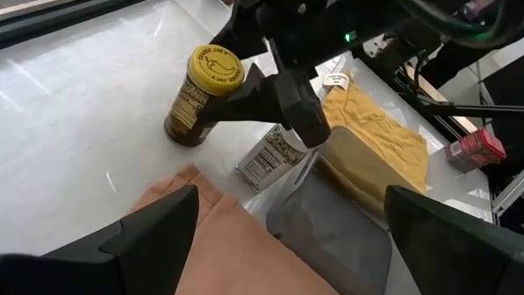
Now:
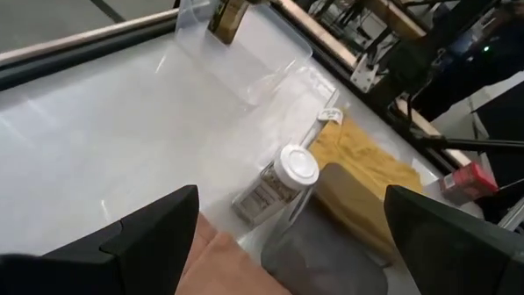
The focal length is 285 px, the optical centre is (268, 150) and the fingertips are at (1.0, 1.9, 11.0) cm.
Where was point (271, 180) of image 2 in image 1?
[276, 142]
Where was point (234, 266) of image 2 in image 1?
[241, 230]
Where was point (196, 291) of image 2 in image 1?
[205, 251]
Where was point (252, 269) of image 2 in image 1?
[258, 232]
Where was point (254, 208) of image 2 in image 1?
[259, 171]
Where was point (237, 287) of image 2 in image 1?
[243, 249]
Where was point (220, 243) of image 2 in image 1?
[226, 207]
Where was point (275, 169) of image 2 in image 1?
[280, 131]
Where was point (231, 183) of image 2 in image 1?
[235, 145]
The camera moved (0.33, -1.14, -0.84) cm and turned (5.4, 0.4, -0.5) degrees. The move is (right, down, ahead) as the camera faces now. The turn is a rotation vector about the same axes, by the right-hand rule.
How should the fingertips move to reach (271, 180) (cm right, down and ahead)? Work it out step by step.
Match in image 1: (276, 142)
Lens distortion: small
With the camera's turn undone = (276, 142) rotated by (-5.4, -0.4, 0.5) degrees = (274, 169)
Shift in y = 169 − 180 = -11 px
Pixels from centre = 169 − 150 = 19 px
Depth = (focal length × move down − pixels from centre × move ahead) ÷ shift = (285 × (-1.14) − 19 × (-0.84)) ÷ (-11) = (-324.9 − (-15.96)) ÷ (-11) = -308.94 ÷ (-11) = 28.1 cm
Right of the camera = (x − centre x) × depth ÷ focal length = (271 − 268) × 28.1 ÷ 285 = 0.3 cm
Down from the camera = (y − centre y) × depth ÷ focal length = (180 − 150) × 28.1 ÷ 285 = 3.0 cm
Offset = (right, down, depth) − fingertips = (0.3, 3.0, 28.1) − (1.0, 1.9, 11.0) = (-0.7, 1.1, 17.1) cm
Between the fingers? no
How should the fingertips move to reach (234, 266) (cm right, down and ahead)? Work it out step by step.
Match in image 1: (241, 230)
Lens distortion: small
With the camera's turn undone = (241, 230) rotated by (-5.4, -0.4, 0.5) degrees = (237, 260)
Shift in y = 260 − 266 = -6 px, too small to triangulate
Estimated depth ≈ 28.4 cm
Right of the camera = (x − centre x) × depth ÷ focal length = (234 − 268) × 28.4 ÷ 285 = -3.4 cm
Down from the camera = (y − centre y) × depth ÷ focal length = (266 − 150) × 28.4 ÷ 285 = 11.6 cm
Offset = (right, down, depth) − fingertips = (-3.4, 11.6, 28.4) − (1.0, 1.9, 11.0) = (-4.4, 9.7, 17.4) cm
Between the fingers? no
